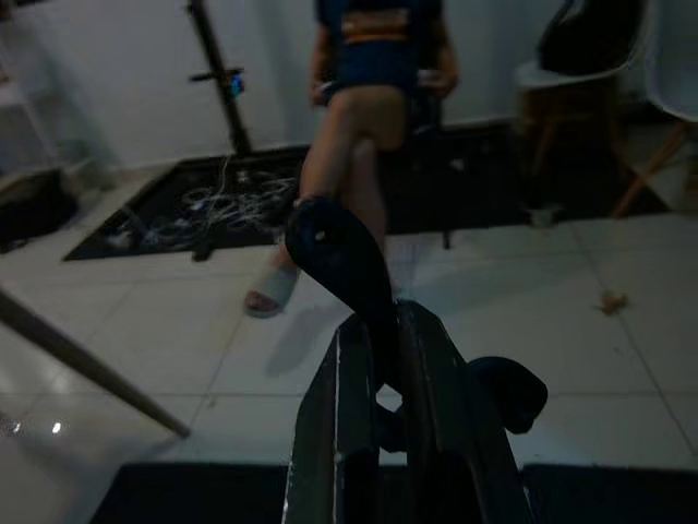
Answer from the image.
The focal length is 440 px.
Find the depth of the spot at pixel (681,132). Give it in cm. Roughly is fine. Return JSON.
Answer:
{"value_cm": 118}
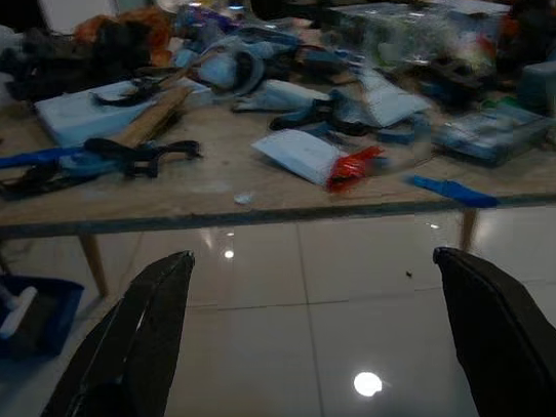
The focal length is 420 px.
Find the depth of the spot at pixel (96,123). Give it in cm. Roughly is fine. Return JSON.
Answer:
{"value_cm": 47}
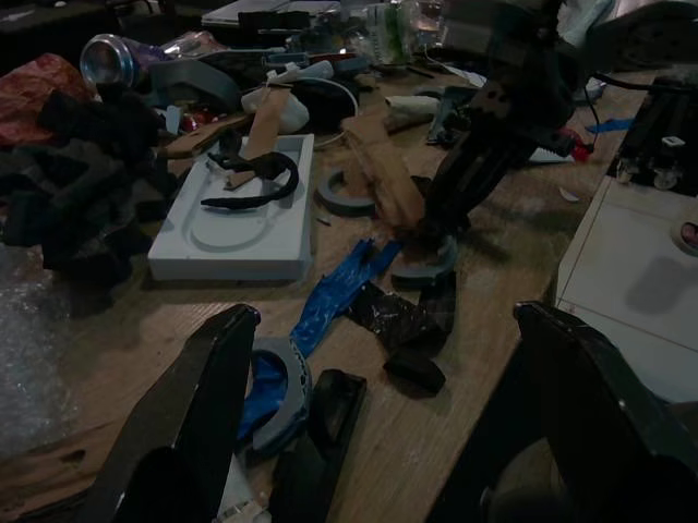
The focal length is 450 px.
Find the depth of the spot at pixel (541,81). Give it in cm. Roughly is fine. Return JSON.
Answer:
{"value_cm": 28}
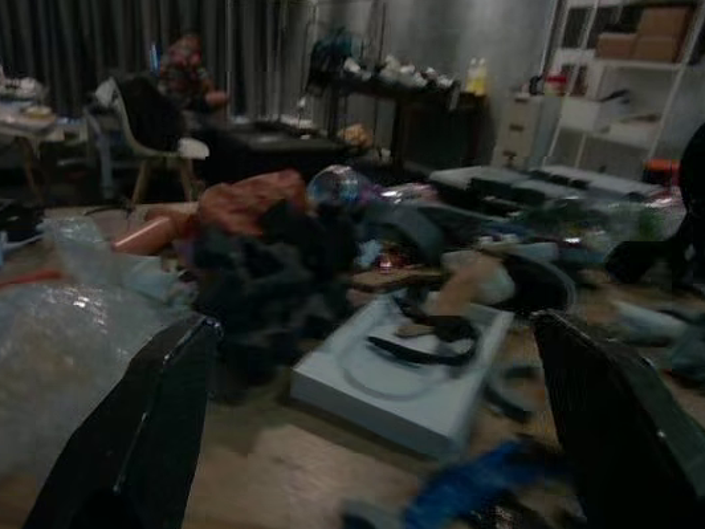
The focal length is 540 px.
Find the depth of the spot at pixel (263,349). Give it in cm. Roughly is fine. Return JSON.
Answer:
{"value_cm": 36}
